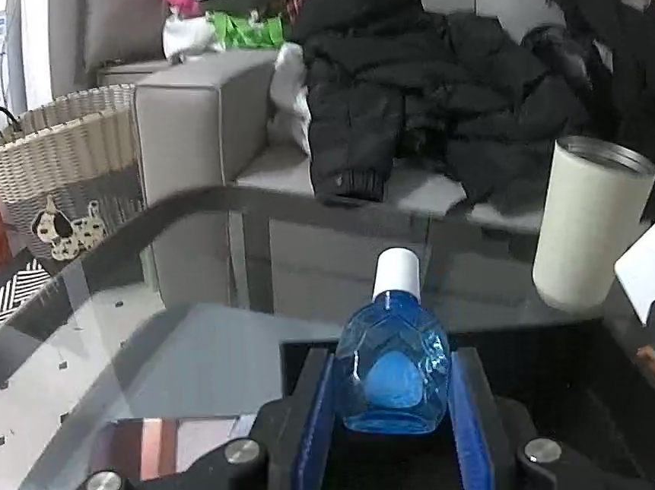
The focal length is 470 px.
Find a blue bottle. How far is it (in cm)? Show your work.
Location: (390, 358)
Endpoints: (340, 339), (448, 343)
Size in the image = √((448 - 340)² + (343 - 339)²) = 108 px
Physical size ≈ 2.9 cm
Distance = focal length × physical size / size in the image = 470 × 2.9 / 108 = 12.6 cm
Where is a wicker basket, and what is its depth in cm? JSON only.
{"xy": [65, 177], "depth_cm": 81.1}
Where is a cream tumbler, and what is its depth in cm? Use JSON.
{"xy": [602, 184], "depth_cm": 30.3}
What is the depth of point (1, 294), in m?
0.872
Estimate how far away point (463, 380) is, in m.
0.105
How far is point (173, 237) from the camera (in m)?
0.435
